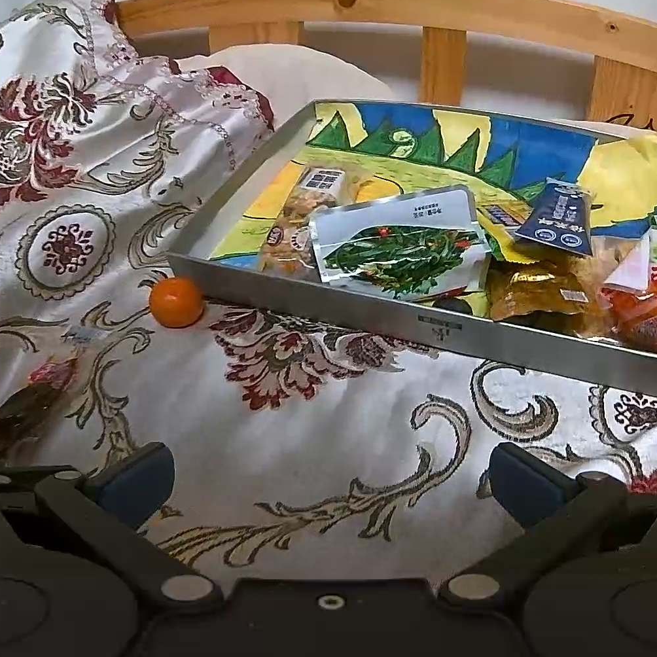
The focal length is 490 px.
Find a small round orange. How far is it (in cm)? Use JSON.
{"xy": [175, 301], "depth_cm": 28.4}
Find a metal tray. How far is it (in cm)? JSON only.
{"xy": [593, 360], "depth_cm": 22.6}
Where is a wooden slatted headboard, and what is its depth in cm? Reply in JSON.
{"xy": [651, 68], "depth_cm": 37.5}
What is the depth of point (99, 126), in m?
0.399
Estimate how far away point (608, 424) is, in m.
0.211
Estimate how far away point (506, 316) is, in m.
0.243
